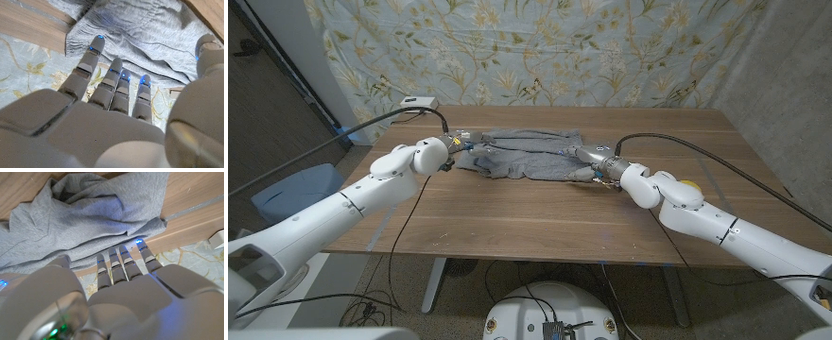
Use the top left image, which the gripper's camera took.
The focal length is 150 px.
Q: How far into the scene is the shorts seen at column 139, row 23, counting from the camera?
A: Roughly 14.8 cm from the viewpoint.
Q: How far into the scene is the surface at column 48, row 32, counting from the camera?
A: Roughly 35.4 cm from the viewpoint.
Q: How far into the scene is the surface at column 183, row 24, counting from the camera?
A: Roughly 15.0 cm from the viewpoint.
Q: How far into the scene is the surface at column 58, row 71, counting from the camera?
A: Roughly 53.6 cm from the viewpoint.
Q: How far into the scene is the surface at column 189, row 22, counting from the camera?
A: Roughly 14.6 cm from the viewpoint.
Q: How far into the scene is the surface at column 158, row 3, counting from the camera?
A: Roughly 13.2 cm from the viewpoint.
